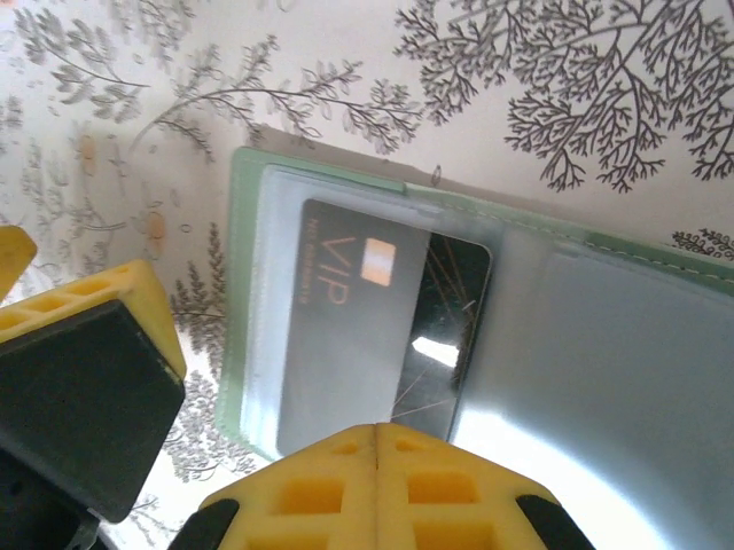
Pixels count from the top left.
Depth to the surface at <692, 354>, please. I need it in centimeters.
8.5
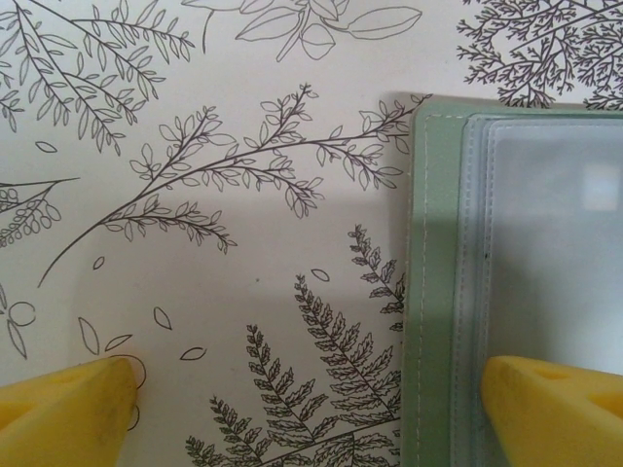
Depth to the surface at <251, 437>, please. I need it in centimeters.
9.8
